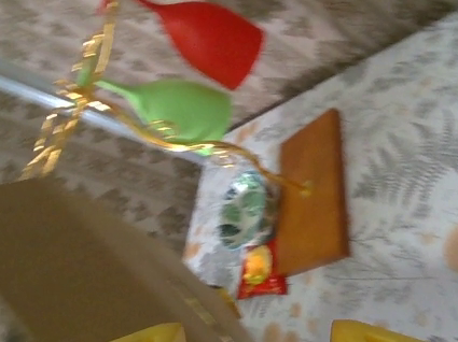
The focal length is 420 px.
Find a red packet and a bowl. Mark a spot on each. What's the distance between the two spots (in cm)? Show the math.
Red packet: pixel (261, 280), depth: about 59.6 cm
Bowl: pixel (251, 202), depth: about 67.3 cm
Difference in the image plane: about 10.7 cm
Depth difference = 67.3 - 59.6 = 7.7 cm
Total distance = sqrt(difference in the image plane^2 + depth difference^2) = sqrt(10.7^2 + 7.7^2) = 13.2 cm
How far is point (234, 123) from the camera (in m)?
0.881
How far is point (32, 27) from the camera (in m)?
0.679
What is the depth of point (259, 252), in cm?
61.5
